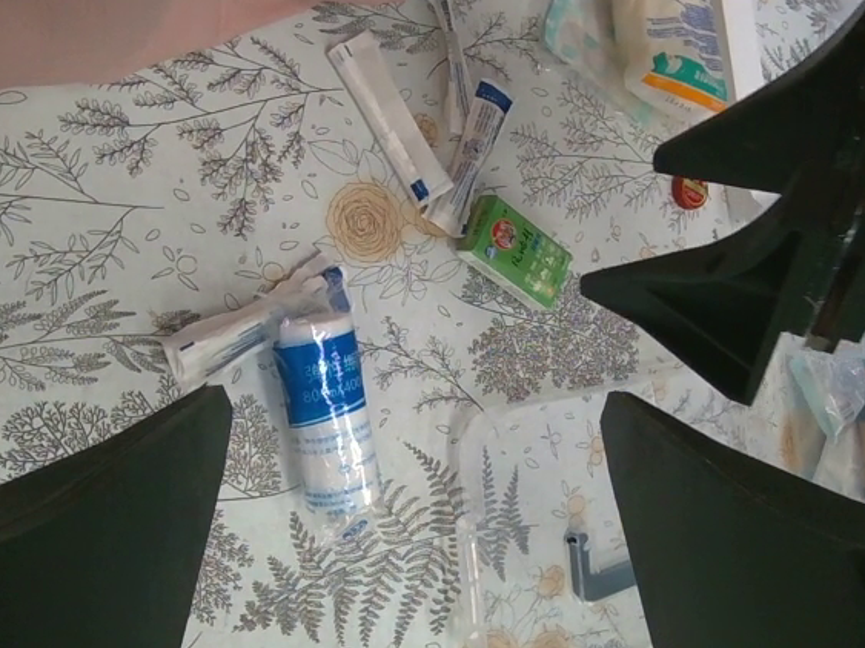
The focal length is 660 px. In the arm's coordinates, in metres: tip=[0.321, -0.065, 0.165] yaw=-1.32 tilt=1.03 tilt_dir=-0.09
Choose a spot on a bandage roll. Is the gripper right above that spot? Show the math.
Bandage roll: at (317, 355)
Where the gripper would land: (242, 379)
Gap right in the picture ≈ 0.021 m
Gap up in the picture ≈ 0.010 m
Picture right, in the arm's axes = (cos(yaw), sin(yaw)) = (cos(-1.32), sin(-1.32)) = (0.248, -0.969)
Picture up, in the arm's axes = (-sin(yaw), cos(yaw)) = (0.969, 0.248)
Move = gap right × picture right + gap up × picture up = 0.021 × (0.248, -0.969) + 0.010 × (0.969, 0.248) = (0.015, -0.018) m
Target = tip + move = (0.321, -0.065) + (0.015, -0.018) = (0.336, -0.083) m
Length of the move = √(0.015² + (-0.018)²) = 0.023 m
Lined up (within 0.02 m)? 0.023 ≥ 0.02, so no
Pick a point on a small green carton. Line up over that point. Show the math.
Small green carton: at (507, 247)
Where the gripper would land: (242, 379)
Gap right in the picture ≈ 0.124 m
Gap up in the picture ≈ 0.065 m
Picture right, in the arm's axes = (cos(yaw), sin(yaw)) = (cos(-1.32), sin(-1.32)) = (0.248, -0.969)
Picture up, in the arm's axes = (-sin(yaw), cos(yaw)) = (0.969, 0.248)
Move = gap right × picture right + gap up × picture up = 0.124 × (0.248, -0.969) + 0.065 × (0.969, 0.248) = (0.094, -0.104) m
Target = tip + move = (0.321, -0.065) + (0.094, -0.104) = (0.415, -0.169) m
Length of the move = √(0.094² + (-0.104)²) = 0.140 m
Already lined up (within 0.02 m)? 0.140 ≥ 0.02, so no
